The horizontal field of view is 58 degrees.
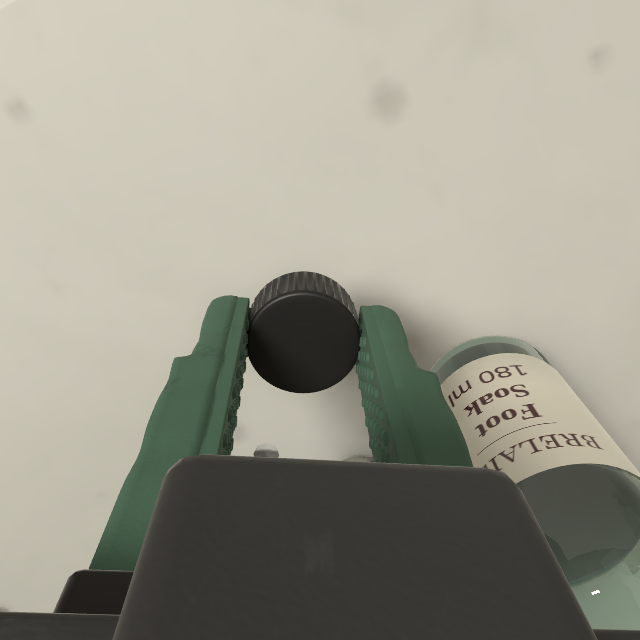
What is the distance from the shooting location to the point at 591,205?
226 millimetres

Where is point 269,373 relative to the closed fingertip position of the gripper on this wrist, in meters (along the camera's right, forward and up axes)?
(-0.009, -0.009, -0.013)

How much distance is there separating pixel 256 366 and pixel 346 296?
0.03 metres

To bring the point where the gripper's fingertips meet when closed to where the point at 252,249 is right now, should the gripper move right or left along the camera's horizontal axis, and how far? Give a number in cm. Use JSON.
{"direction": "left", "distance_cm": 2.2}

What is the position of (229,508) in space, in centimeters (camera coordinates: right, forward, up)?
(-0.7, 4.4, -1.4)

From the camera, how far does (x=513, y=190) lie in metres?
0.22

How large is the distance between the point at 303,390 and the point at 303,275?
0.03m

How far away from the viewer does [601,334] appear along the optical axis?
0.821 ft

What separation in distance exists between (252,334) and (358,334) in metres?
0.03

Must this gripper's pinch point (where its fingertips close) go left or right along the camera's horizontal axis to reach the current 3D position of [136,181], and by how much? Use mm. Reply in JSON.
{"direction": "left", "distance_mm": 64}

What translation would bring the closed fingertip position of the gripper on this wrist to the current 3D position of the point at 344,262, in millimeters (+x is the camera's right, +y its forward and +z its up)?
(15, 64, 25)

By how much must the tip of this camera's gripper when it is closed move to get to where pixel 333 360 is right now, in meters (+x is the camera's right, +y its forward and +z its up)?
(0.009, -0.010, -0.009)

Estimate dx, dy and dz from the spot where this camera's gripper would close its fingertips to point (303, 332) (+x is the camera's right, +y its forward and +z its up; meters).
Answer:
(0.000, -0.014, -0.001)

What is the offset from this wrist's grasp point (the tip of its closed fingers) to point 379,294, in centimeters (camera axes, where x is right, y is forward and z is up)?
(3.0, 7.0, 1.3)

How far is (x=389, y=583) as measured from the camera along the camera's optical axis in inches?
1.52

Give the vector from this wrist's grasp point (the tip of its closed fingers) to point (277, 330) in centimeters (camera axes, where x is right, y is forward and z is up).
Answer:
(-0.7, -1.4, -0.1)

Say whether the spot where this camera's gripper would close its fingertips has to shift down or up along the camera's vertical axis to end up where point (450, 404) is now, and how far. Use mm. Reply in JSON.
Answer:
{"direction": "down", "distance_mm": 31}

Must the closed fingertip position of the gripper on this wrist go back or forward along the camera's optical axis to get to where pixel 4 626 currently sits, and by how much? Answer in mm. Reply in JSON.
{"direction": "back", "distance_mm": 112}

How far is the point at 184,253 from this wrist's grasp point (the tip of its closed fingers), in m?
0.08

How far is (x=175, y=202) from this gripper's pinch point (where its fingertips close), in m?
0.09
